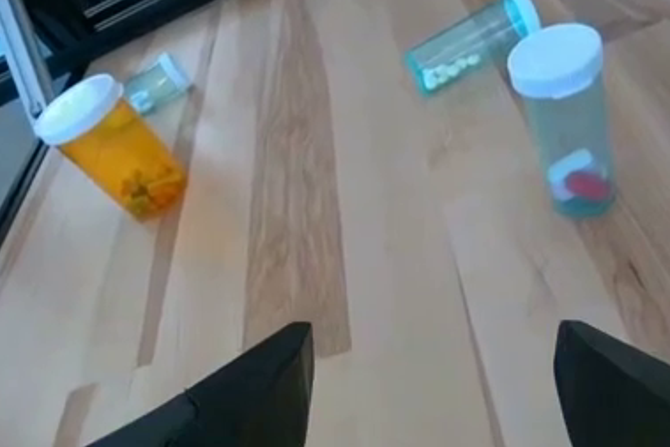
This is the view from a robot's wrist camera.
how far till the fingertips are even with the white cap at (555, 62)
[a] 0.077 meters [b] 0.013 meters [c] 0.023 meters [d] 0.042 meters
a
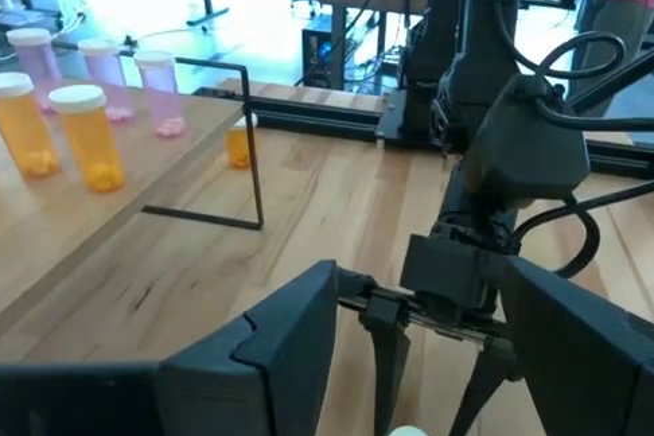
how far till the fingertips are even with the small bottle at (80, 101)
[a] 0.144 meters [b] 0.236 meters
a
